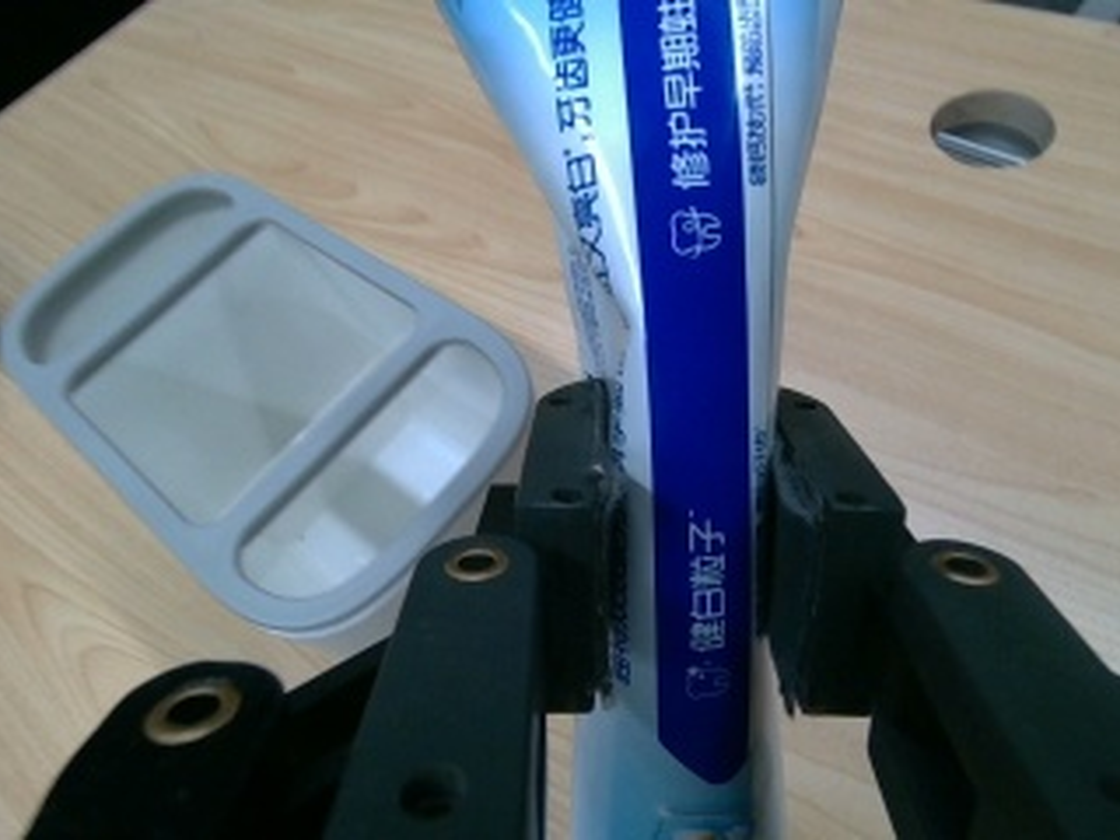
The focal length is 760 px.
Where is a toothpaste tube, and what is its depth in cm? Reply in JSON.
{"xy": [656, 96], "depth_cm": 7.4}
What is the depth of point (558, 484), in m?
0.08
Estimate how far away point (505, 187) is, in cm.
36.2
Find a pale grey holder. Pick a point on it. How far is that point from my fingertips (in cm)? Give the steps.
Where the fingertips would meet: at (674, 464), depth ≈ 11.2 cm
Pale grey holder: at (288, 400), depth ≈ 17.5 cm
Ahead = object depth - fingertip depth = 17.5 - 11.2 = 6.3 cm
Right of the fingertips ≈ -8.4 cm
Down from the fingertips ≈ -1.1 cm
Total distance = √(ahead² + right² + down²) = √(6.3² + (-8.4)² + (-1.1)²) = 10.6 cm
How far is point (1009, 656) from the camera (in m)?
0.06
